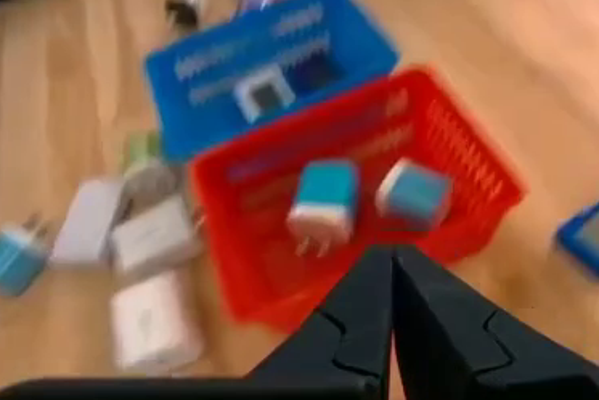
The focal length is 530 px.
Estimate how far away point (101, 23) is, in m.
0.518
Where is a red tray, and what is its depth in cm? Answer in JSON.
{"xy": [395, 119], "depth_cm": 33.0}
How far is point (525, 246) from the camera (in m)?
0.295
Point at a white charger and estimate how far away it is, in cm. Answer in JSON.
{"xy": [156, 336], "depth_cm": 27.0}
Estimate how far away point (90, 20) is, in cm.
52.5
